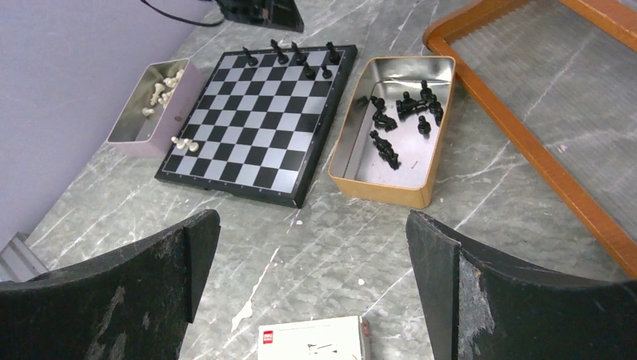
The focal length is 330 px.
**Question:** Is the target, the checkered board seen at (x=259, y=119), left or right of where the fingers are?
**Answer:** Left.

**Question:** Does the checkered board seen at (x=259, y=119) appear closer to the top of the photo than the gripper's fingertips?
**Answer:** Yes.

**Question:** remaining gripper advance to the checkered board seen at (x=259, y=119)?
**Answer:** 12.7 inches.

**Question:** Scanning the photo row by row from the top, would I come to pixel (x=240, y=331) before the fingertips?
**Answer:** No.

